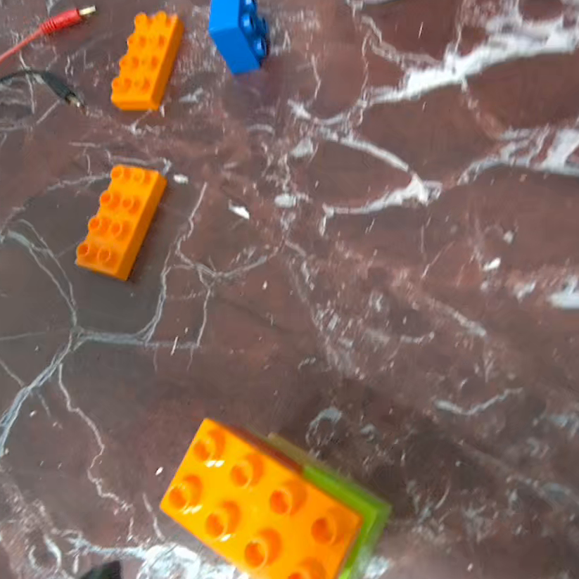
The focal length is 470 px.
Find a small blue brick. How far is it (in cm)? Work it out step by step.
Position in the image: (236, 28)
Endpoints: (212, 38), (261, 18)
Size in pixels = √((261 - 212)² + (38 - 18)²) = 53 px
Real size ≈ 2.9 cm
Distance = focal length · real size / size in pixels = 470 · 2.9 / 53 = 25.7 cm
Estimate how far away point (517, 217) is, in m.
0.205
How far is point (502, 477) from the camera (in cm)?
18.6
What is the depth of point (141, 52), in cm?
29.5
